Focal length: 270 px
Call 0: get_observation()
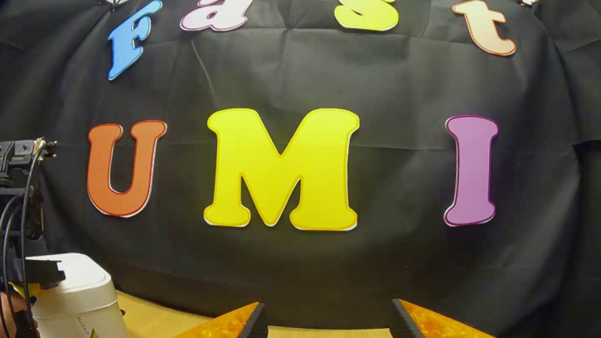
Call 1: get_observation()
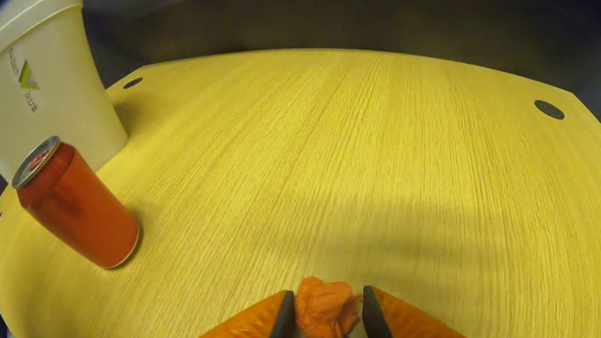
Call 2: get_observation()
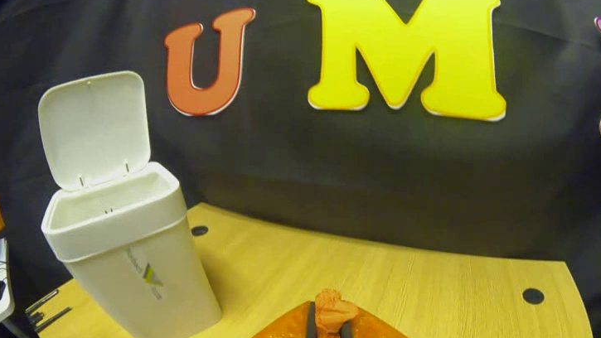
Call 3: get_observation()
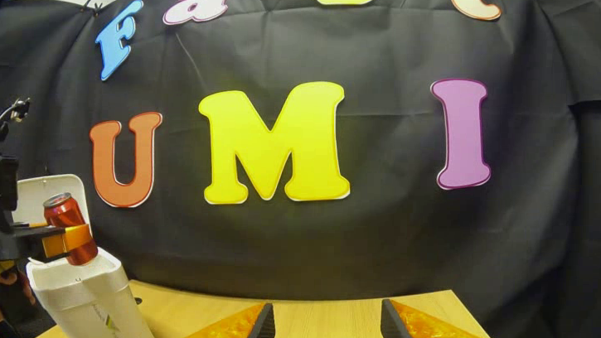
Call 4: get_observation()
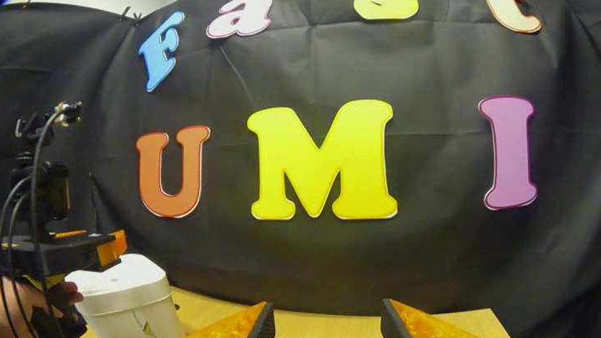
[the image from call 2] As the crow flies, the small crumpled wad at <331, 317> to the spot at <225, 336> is 13.8 inches.
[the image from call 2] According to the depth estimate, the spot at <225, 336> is 13.4 inches from the camera.
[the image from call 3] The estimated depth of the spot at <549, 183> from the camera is 20.3 inches.
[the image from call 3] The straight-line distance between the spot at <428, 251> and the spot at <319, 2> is 33.4 inches.
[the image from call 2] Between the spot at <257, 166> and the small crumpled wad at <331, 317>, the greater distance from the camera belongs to the spot at <257, 166>.
